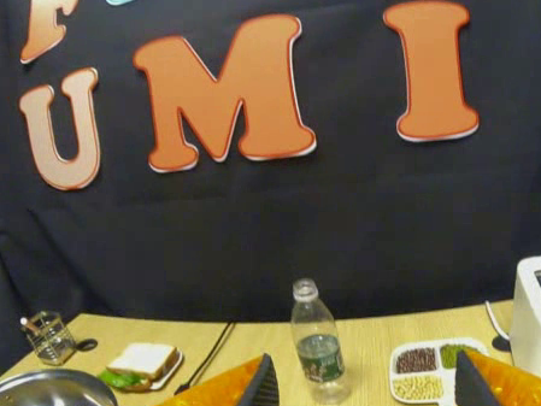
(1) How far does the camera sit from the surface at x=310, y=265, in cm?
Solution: 77.1 cm
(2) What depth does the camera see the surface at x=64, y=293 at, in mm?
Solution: 1004 mm
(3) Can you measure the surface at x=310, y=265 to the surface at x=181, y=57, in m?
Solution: 0.555 m
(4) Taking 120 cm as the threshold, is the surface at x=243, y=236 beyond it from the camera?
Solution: no
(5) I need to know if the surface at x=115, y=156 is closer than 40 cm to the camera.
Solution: no
